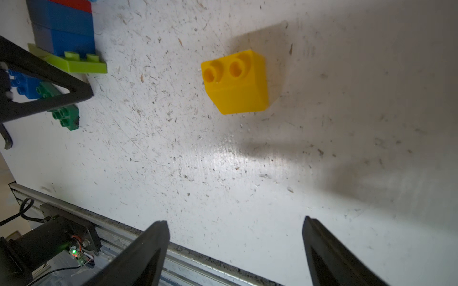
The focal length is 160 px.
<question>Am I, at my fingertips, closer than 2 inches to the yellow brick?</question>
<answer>no</answer>
